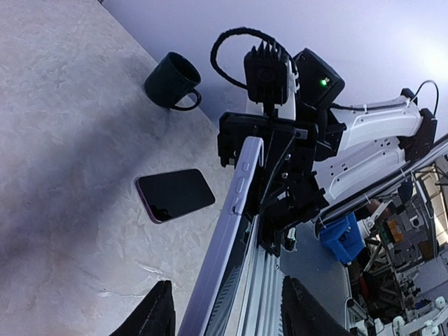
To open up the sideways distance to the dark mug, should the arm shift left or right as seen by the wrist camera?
Right
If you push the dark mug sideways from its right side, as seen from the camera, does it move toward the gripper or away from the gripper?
Away from the gripper
